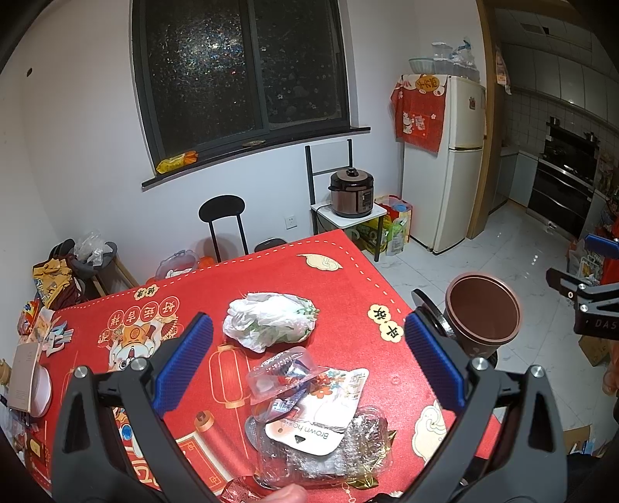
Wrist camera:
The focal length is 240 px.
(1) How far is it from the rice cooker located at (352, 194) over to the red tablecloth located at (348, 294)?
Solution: My estimate is 91 cm.
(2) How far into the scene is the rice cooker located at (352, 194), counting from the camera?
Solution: Roughly 136 cm.
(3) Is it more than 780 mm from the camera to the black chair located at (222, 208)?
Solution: yep
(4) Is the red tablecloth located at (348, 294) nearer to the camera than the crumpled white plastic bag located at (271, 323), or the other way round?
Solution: The crumpled white plastic bag is in front.
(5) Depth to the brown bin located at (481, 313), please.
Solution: It's about 62 cm away.
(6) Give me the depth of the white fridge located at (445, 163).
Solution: Its depth is about 135 cm.
